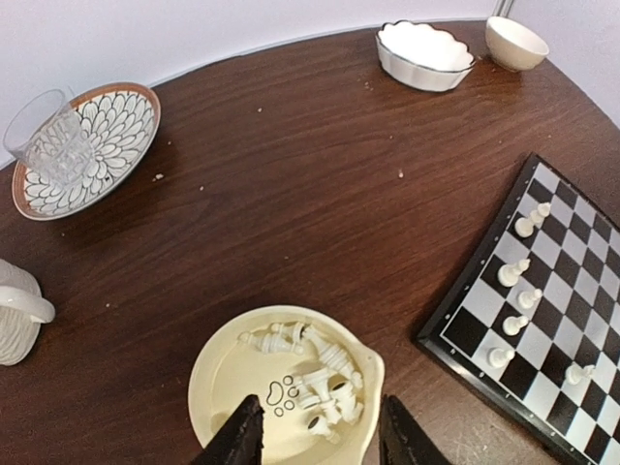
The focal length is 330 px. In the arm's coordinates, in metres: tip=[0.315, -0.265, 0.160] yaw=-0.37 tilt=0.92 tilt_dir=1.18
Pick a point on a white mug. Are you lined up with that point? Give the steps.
White mug: pixel (40, 310)
Going straight down, the gripper lands at: (315, 407)
Offset right in the image ~ -0.234 m
Offset up in the image ~ 0.044 m
Image right, in the arm's axes = (cos(yaw), sin(yaw)) = (cos(-0.37), sin(-0.37)) = (0.932, -0.362)
Image up, in the arm's axes = (-sin(yaw), cos(yaw)) = (0.362, 0.932)
Move = offset right * image right + offset up * image up = -0.234 * (0.932, -0.362) + 0.044 * (0.362, 0.932) = (-0.202, 0.126) m
New position = tip + move = (0.315, -0.265) + (-0.202, 0.126) = (0.113, -0.139) m
Length of the move = sqrt((-0.202)**2 + 0.126**2) = 0.238 m
Lined up (within 0.02 m)? 0.238 >= 0.02, so no
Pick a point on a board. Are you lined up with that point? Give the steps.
Board: pixel (573, 251)
Going straight down, the gripper lands at: (315, 407)
Offset right in the image ~ 0.268 m
Offset up in the image ~ 0.127 m
Image right, in the arm's axes = (cos(yaw), sin(yaw)) = (cos(-0.37), sin(-0.37)) = (0.932, -0.362)
Image up, in the arm's axes = (-sin(yaw), cos(yaw)) = (0.362, 0.932)
Move = offset right * image right + offset up * image up = 0.268 * (0.932, -0.362) + 0.127 * (0.362, 0.932) = (0.296, 0.021) m
New position = tip + move = (0.315, -0.265) + (0.296, 0.021) = (0.611, -0.244) m
Length of the move = sqrt(0.296**2 + 0.021**2) = 0.297 m
Lined up (within 0.02 m)? 0.297 >= 0.02, so no
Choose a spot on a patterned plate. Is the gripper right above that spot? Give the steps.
Patterned plate: pixel (119, 113)
Going straight down, the gripper lands at: (315, 407)
Offset right in the image ~ -0.254 m
Offset up in the image ~ 0.305 m
Image right, in the arm's axes = (cos(yaw), sin(yaw)) = (cos(-0.37), sin(-0.37)) = (0.932, -0.362)
Image up, in the arm's axes = (-sin(yaw), cos(yaw)) = (0.362, 0.932)
Move = offset right * image right + offset up * image up = -0.254 * (0.932, -0.362) + 0.305 * (0.362, 0.932) = (-0.126, 0.376) m
New position = tip + move = (0.315, -0.265) + (-0.126, 0.376) = (0.189, 0.111) m
Length of the move = sqrt((-0.126)**2 + 0.376**2) = 0.397 m
Lined up (within 0.02 m)? 0.397 >= 0.02, so no
